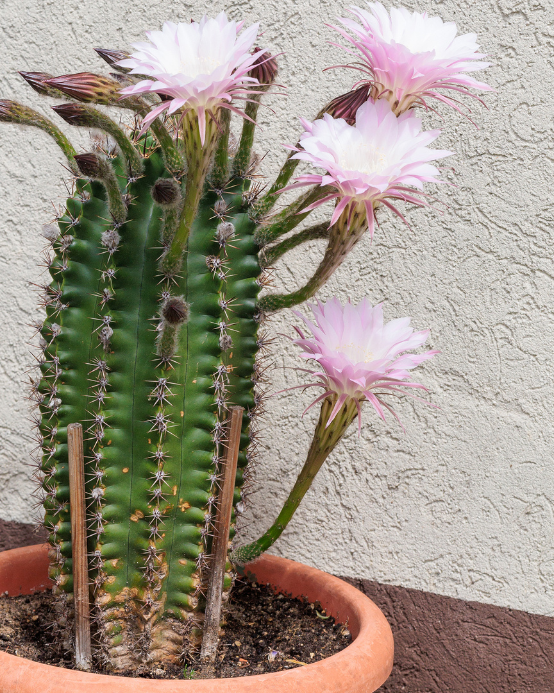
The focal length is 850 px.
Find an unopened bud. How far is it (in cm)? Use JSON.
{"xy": [87, 87], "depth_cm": 54.1}
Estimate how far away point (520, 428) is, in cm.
82.0
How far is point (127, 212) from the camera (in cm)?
60.2
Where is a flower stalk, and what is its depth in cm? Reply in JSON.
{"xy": [304, 476], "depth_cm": 67.1}
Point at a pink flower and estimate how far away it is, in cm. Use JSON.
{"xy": [368, 158], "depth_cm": 56.3}
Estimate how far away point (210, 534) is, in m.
0.611
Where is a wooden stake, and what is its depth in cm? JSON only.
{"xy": [221, 534], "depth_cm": 62.0}
